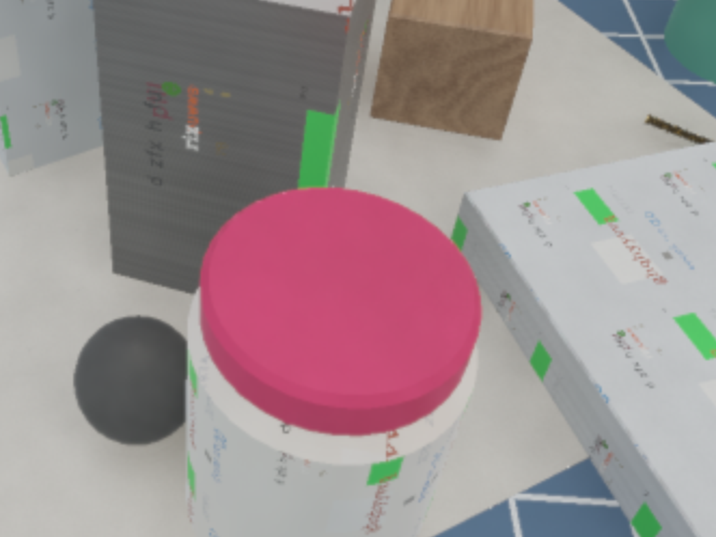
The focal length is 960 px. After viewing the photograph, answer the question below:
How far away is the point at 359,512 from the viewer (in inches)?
9.39

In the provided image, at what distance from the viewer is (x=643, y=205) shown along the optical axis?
0.37 metres

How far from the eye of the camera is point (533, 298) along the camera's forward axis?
13.37 inches

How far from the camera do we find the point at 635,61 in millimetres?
477

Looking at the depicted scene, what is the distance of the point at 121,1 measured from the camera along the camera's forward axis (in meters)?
0.26

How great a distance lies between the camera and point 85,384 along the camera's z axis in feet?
0.94

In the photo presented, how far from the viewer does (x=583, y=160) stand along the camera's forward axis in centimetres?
42.6

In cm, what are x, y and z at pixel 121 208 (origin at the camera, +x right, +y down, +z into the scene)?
(-8.1, -2.0, 32.3)

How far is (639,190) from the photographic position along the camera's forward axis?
378mm

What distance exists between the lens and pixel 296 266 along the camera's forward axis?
228 mm
